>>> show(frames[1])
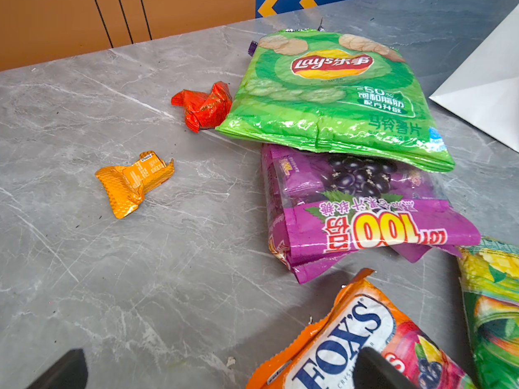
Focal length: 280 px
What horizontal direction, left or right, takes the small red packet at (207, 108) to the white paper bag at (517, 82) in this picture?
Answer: right
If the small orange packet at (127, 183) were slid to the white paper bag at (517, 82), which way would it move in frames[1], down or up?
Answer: up
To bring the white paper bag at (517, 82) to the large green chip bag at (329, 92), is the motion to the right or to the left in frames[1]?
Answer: left
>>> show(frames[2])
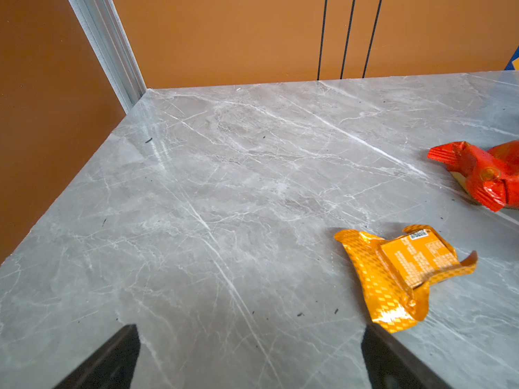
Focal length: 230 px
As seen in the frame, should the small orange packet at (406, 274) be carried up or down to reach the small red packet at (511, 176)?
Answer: up
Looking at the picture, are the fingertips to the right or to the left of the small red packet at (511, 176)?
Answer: left
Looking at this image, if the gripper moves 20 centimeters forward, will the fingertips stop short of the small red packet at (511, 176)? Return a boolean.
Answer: false
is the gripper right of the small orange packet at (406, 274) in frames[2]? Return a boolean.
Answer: false
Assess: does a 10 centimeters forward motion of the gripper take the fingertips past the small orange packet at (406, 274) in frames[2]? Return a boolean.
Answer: true
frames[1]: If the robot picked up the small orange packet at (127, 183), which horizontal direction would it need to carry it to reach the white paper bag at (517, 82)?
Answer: right
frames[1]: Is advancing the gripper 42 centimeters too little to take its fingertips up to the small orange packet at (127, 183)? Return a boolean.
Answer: false
